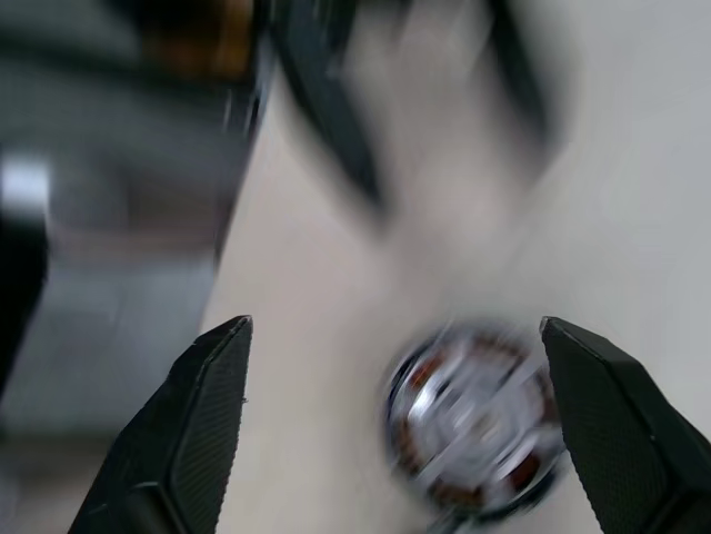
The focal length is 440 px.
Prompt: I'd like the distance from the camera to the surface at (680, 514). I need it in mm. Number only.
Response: 61

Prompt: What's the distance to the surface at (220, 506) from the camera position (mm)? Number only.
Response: 76

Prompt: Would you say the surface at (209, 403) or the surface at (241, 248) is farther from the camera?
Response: surface at (241, 248)

